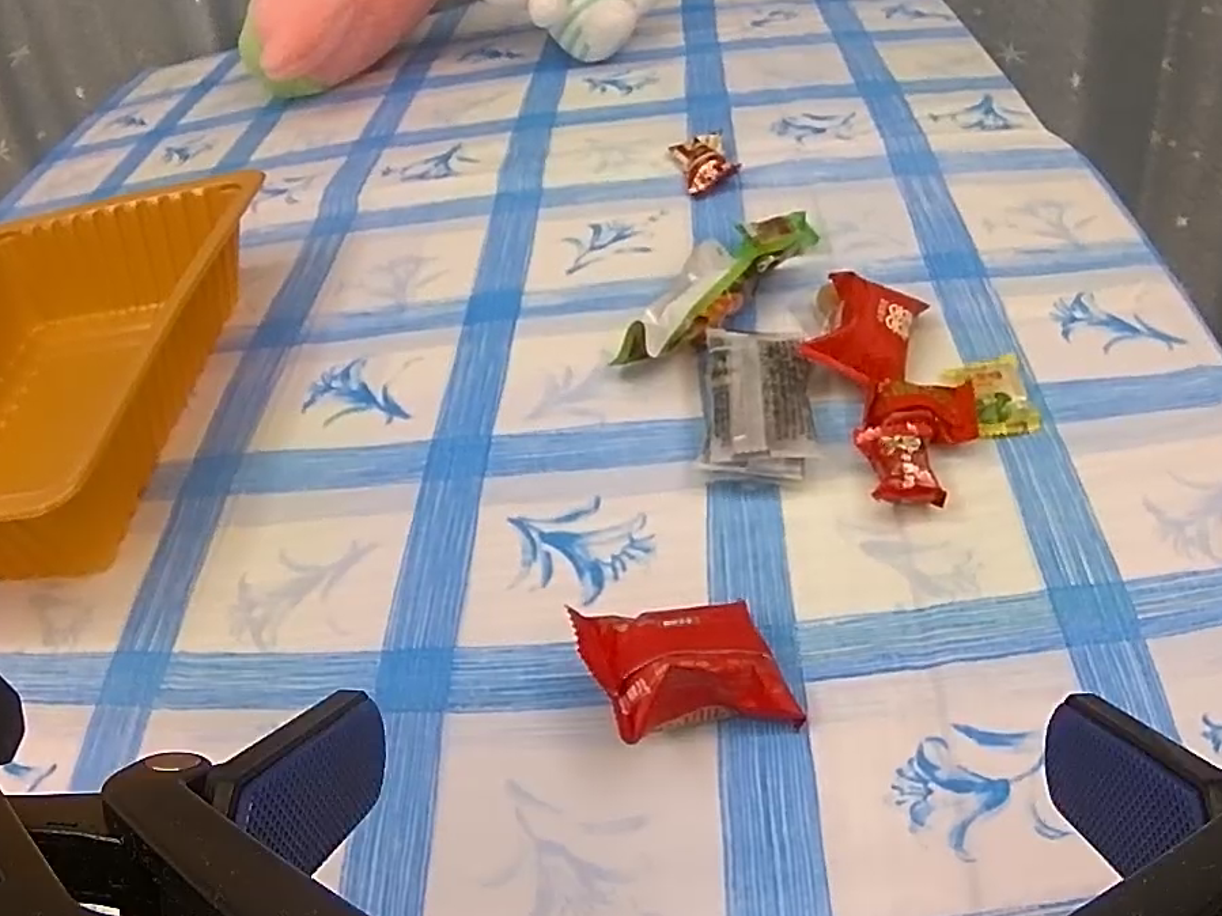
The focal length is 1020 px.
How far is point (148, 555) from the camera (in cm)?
38.9
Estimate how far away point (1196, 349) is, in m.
0.429
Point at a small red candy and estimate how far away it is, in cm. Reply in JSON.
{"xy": [668, 667], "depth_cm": 29.3}
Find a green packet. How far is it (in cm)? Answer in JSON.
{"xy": [714, 280], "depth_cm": 45.6}
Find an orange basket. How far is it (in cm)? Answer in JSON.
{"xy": [19, 409], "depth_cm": 47.7}
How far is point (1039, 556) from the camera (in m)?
0.353
